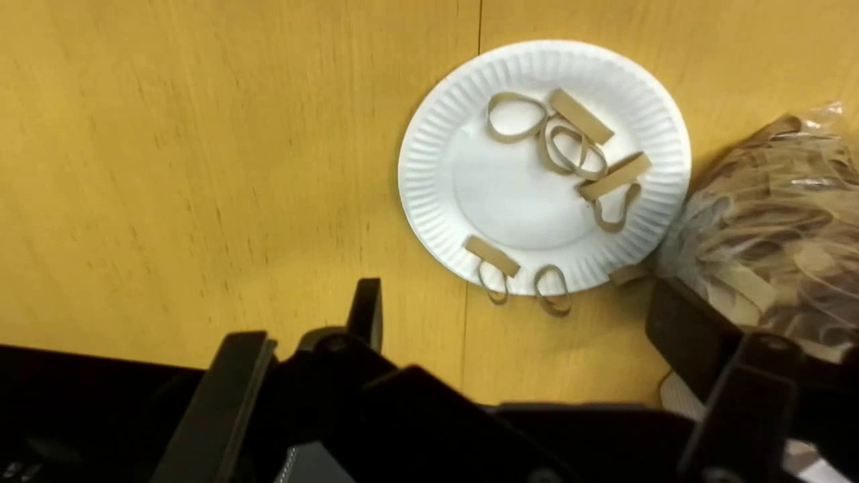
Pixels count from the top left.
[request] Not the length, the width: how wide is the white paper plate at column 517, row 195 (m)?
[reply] 0.229 meters
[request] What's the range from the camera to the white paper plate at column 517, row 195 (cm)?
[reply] 42.3 centimeters
